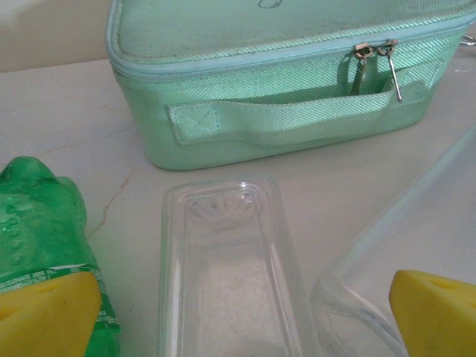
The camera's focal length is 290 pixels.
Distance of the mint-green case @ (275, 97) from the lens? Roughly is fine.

~7in

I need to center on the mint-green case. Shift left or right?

right

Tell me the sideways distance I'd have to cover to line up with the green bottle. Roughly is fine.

left by 4in

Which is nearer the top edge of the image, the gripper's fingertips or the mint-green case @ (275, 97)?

the mint-green case @ (275, 97)

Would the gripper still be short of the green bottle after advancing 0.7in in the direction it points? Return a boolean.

true

